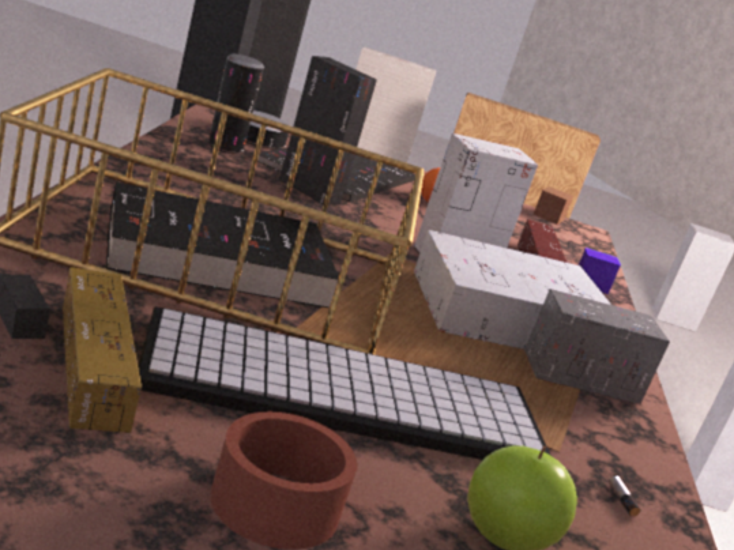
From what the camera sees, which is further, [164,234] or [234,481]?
[164,234]

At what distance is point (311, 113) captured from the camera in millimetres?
1318

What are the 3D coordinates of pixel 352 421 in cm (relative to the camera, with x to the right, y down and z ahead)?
(-1.2, 12.0, 78.3)

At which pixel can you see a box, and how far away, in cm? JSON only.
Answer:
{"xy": [478, 192], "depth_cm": 119.8}

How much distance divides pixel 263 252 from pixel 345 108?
0.348 meters

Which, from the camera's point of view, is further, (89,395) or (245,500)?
(89,395)

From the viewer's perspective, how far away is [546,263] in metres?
1.179

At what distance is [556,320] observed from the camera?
3.226 ft

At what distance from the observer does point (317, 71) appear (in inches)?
51.27

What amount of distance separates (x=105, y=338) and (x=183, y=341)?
0.091 m

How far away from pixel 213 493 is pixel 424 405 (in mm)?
245

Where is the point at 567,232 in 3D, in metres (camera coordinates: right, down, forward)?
(0.325, -0.070, 1.567)

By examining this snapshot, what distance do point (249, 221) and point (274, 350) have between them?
12.3 centimetres

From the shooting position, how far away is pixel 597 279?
132.5cm

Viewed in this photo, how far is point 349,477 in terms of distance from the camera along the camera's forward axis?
64.4 cm

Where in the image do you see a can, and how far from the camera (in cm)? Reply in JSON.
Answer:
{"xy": [238, 97], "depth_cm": 137.8}

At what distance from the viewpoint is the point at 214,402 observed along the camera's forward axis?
765mm

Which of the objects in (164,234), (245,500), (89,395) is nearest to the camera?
(245,500)

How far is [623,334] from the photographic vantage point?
98.2 cm
